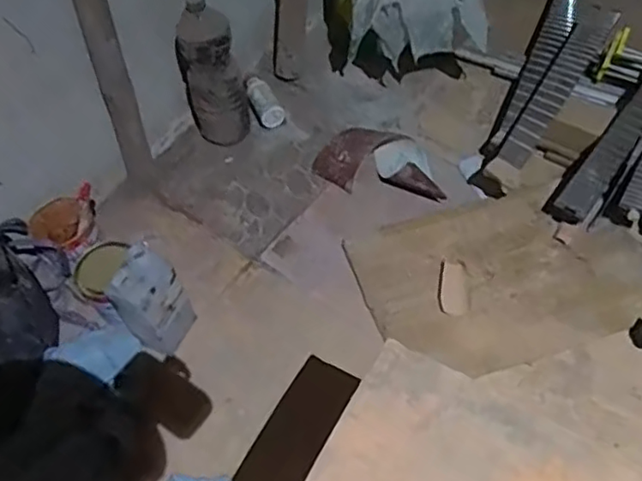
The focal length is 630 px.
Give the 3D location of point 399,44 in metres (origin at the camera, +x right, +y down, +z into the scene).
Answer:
(0.150, -0.376, 1.203)

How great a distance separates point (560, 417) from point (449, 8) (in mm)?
739

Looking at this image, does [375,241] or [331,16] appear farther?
[331,16]

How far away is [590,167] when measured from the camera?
3.657 ft

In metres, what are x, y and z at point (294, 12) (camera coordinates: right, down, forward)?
(-0.056, -0.478, 1.309)

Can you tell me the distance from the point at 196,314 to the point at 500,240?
1.781 ft

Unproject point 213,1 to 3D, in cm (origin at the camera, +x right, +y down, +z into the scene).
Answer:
(-18.9, -41.8, 109.3)

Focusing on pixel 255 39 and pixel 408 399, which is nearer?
pixel 408 399

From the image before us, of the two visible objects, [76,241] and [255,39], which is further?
[255,39]

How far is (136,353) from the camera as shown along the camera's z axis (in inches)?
39.06

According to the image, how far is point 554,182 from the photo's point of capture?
1.16m

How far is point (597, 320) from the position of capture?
1.01 meters

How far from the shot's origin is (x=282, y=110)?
1315 mm

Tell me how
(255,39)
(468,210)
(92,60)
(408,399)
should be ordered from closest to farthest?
(408,399) < (92,60) < (468,210) < (255,39)

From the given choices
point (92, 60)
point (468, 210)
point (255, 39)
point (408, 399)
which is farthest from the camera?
point (255, 39)

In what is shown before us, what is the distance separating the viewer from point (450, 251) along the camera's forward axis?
1.09m

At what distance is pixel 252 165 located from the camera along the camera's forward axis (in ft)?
4.11

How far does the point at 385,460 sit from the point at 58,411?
0.61 metres

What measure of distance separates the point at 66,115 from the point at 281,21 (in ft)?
1.62

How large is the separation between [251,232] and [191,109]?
0.943ft

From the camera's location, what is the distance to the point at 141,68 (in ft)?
3.60

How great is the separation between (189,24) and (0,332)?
59.4 cm

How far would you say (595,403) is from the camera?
94.0 centimetres
